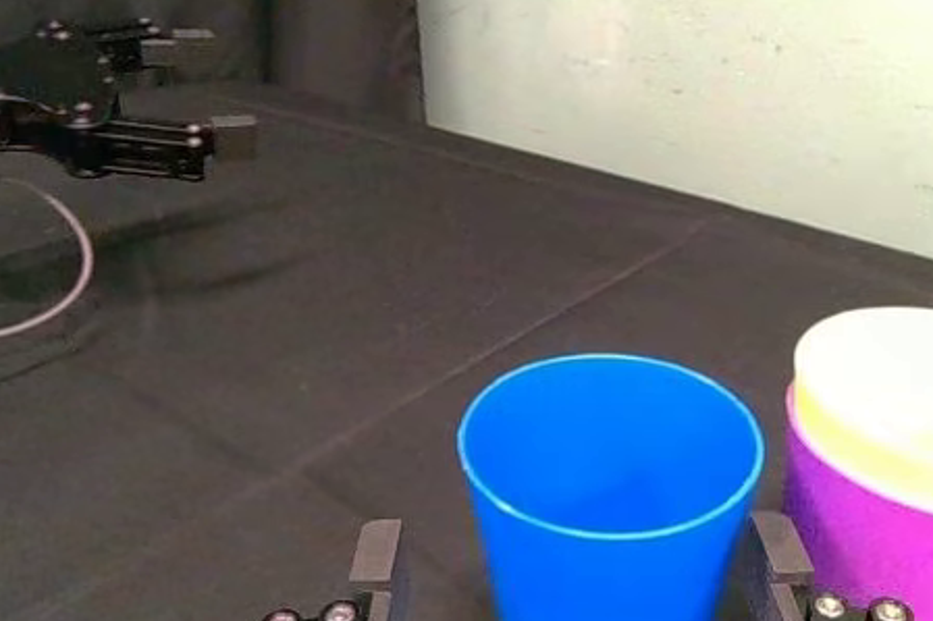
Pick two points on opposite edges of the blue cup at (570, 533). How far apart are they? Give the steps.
Real span ≈ 5.2 cm
Edge pixels: (481, 533), (736, 533)
Span in the image = 736 - 481 = 255 px
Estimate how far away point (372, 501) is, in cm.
27.8
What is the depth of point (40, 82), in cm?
33.2
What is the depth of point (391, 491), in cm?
28.2
